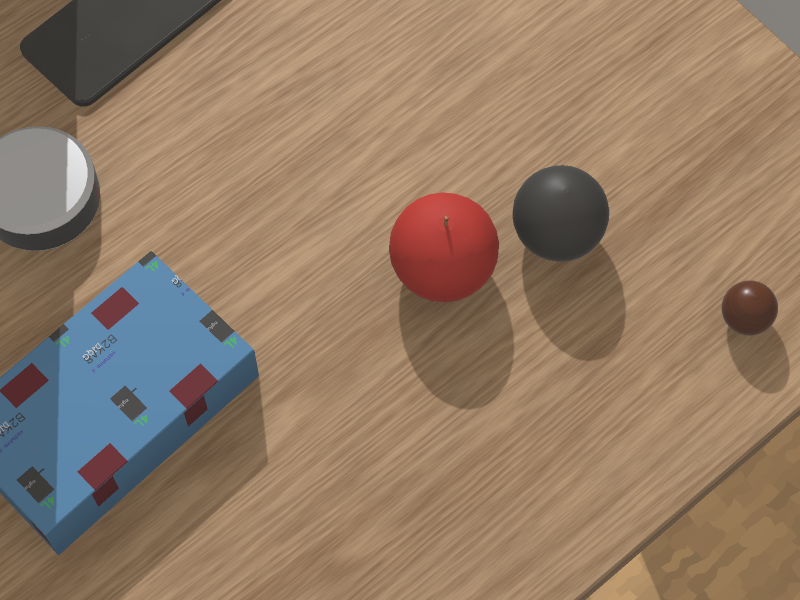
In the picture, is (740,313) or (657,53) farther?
(657,53)

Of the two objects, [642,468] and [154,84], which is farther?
[154,84]

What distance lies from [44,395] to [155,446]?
7.9cm

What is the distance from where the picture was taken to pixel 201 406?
104.8 cm

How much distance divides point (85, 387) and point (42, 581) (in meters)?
0.128

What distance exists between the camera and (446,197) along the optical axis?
42.52 inches

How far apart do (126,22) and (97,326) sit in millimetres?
268

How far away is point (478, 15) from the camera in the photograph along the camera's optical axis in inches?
47.85

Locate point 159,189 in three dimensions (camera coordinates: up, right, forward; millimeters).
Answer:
(79, -173, 1151)

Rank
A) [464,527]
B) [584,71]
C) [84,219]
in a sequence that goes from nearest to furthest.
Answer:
1. [464,527]
2. [84,219]
3. [584,71]

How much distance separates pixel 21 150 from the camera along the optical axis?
112.2cm

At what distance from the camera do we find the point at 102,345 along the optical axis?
3.441 ft

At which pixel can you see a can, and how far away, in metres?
(45, 188), 1.110 metres

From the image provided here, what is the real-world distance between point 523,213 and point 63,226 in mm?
317

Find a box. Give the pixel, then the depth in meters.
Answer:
[113,398], 1.034 meters

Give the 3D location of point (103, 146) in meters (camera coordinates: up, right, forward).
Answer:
(0.111, -0.215, 1.165)

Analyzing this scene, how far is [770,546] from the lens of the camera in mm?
1850

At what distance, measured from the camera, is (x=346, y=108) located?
3.873 feet

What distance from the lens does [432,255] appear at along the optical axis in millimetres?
1061
